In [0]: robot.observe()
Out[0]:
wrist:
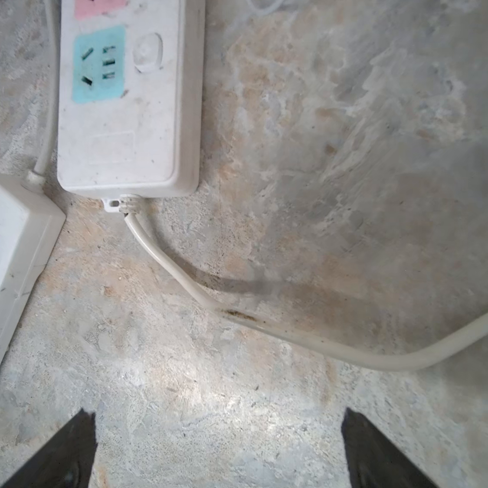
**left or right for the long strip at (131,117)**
left

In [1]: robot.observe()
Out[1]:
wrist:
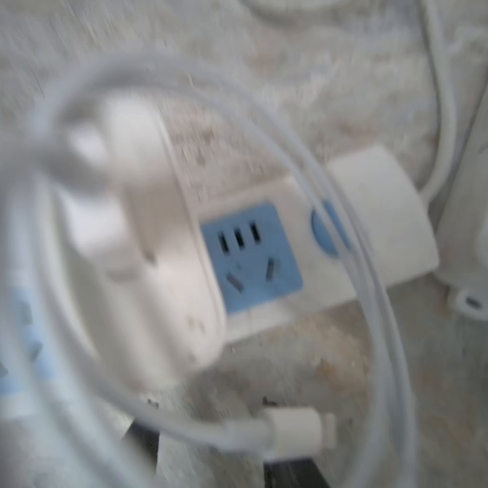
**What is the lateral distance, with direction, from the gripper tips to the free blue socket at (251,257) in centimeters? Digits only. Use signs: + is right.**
1.7

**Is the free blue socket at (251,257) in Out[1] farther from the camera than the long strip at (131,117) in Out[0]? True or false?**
False

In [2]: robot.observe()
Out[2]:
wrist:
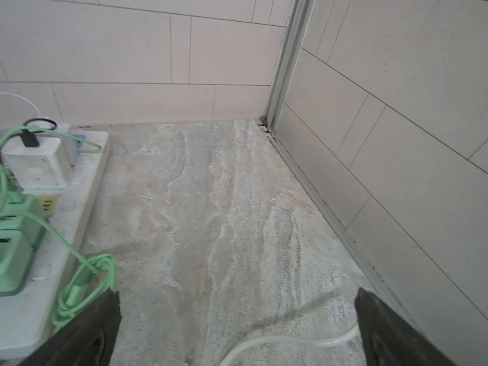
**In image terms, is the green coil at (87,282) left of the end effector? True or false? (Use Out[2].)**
True

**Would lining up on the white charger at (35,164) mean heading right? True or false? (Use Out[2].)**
False

